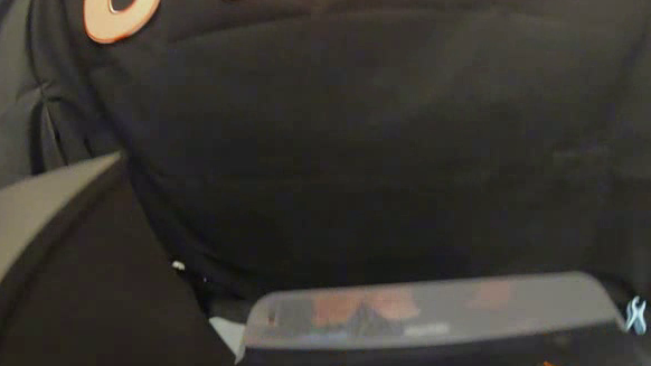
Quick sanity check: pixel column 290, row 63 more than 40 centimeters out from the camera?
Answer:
yes
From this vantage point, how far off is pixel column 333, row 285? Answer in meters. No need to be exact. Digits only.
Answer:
0.97
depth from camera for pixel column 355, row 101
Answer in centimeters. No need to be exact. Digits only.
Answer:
69
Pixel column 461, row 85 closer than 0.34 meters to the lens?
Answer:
no
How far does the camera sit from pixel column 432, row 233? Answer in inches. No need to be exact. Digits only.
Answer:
32
